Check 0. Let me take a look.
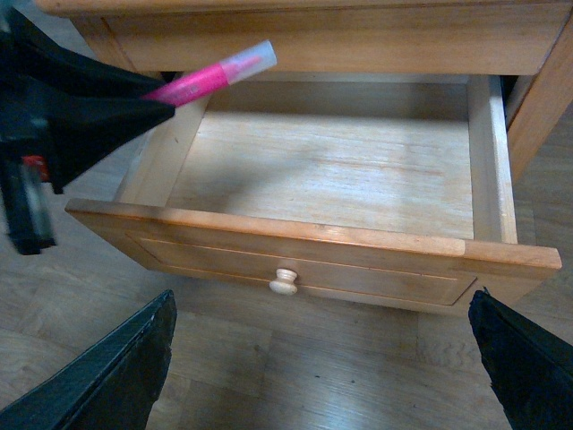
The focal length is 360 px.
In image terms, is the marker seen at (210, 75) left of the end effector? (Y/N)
Y
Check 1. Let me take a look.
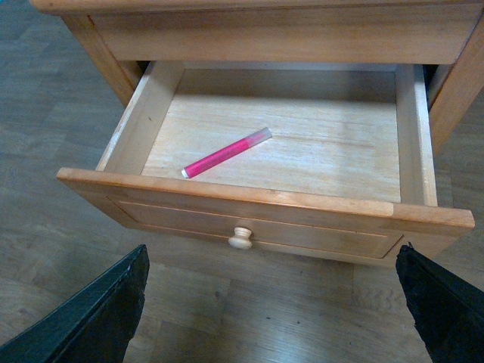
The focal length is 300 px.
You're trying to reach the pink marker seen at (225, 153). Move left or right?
left
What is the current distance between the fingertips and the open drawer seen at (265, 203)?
154 mm
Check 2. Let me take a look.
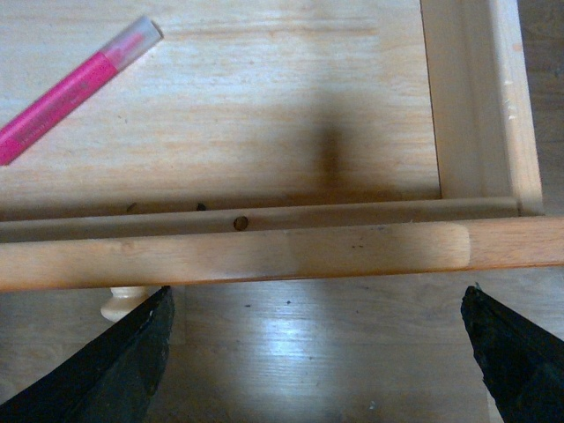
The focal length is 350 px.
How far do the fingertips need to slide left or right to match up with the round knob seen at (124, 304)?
left 81 mm
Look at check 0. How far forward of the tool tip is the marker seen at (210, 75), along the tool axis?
168 mm
